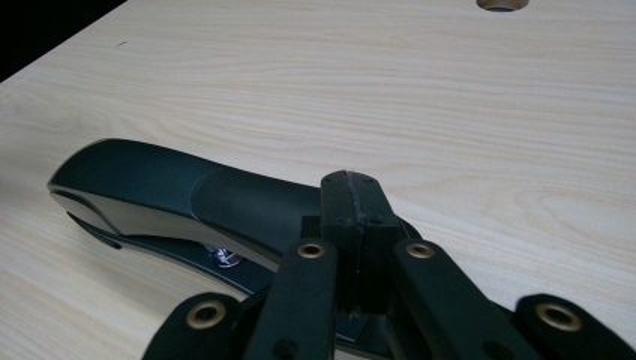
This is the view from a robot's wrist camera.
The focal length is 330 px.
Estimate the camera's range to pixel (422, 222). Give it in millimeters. Around 194mm.
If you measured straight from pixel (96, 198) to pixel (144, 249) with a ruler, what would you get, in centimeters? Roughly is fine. Around 4cm.
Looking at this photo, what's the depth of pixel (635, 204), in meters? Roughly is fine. Around 0.18m.
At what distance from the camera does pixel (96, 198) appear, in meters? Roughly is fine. Around 0.17m.
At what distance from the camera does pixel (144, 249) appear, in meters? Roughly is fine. Around 0.20m.
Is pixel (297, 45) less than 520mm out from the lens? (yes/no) Yes.
